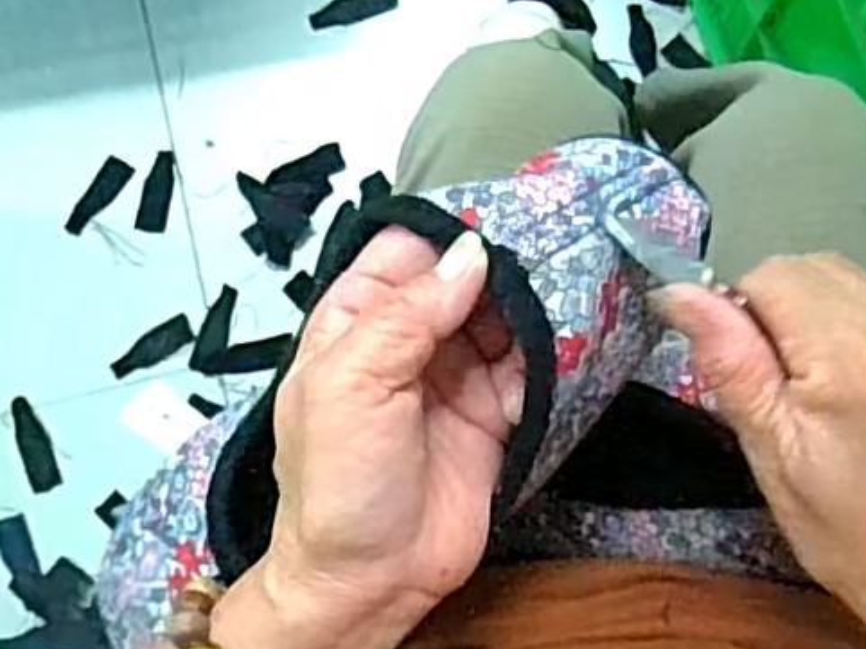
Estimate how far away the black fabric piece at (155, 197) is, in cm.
88.1
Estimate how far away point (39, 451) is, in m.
0.842
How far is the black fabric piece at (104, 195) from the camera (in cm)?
87.5
